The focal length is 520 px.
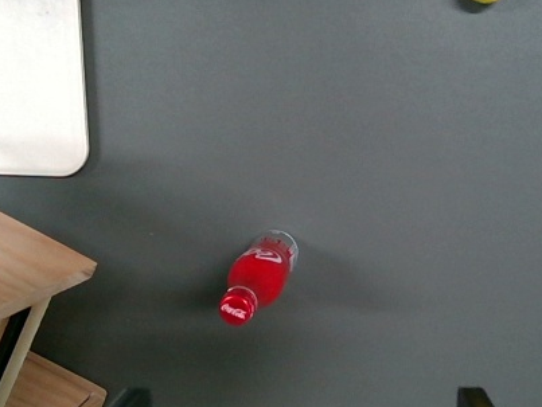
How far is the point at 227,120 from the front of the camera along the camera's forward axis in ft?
1.924

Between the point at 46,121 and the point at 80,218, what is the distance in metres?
0.115

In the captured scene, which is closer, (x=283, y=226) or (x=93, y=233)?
(x=283, y=226)

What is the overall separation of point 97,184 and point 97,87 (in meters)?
0.109

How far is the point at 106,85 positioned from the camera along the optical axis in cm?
60.3

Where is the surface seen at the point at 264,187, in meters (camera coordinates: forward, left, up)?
(0.592, 0.006, 0.018)

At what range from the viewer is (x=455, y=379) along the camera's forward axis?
591mm

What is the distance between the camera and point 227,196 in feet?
1.969

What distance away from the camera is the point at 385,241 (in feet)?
1.900

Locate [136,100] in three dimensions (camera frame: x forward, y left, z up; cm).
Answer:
(60.0, 14.8, 11.5)

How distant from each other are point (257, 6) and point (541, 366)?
0.522m

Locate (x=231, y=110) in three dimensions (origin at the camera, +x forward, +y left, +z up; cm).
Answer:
(58.4, 4.1, 10.2)

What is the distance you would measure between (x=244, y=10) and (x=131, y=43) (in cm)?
13.0

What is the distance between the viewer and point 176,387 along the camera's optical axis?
647 mm

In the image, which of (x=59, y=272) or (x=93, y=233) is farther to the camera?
(x=93, y=233)

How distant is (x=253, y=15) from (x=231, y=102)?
9.5 centimetres

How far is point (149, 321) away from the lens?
63.9 centimetres

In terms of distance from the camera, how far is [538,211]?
546mm

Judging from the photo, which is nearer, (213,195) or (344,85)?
(344,85)

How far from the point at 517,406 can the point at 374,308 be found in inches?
8.37

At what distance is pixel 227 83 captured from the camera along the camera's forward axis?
0.580 metres

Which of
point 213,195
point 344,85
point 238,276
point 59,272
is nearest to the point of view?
point 59,272

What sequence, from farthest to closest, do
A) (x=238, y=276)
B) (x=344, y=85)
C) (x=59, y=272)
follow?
(x=344, y=85) → (x=238, y=276) → (x=59, y=272)
